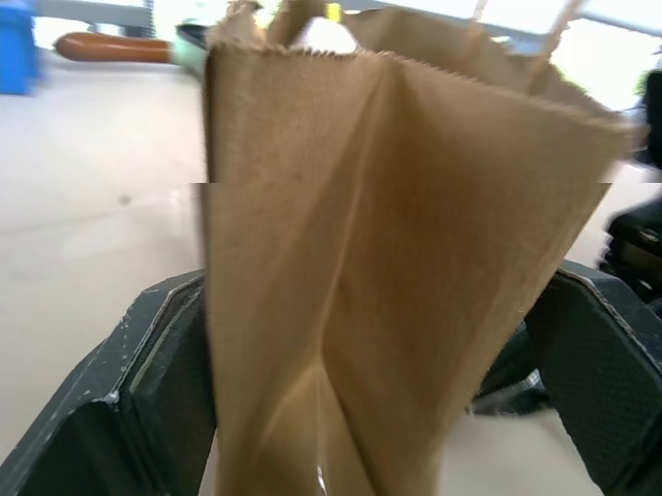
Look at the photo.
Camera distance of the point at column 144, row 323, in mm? 64 millimeters.
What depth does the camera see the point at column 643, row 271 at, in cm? Estimated at 12.7 centimeters.
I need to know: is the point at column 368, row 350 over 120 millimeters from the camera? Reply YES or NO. NO.
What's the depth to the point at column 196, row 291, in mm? Maybe 72 millimeters.
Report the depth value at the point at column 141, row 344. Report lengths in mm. The point at column 141, row 344 sits about 61 millimeters away.
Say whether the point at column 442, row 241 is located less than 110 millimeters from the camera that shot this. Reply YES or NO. YES.
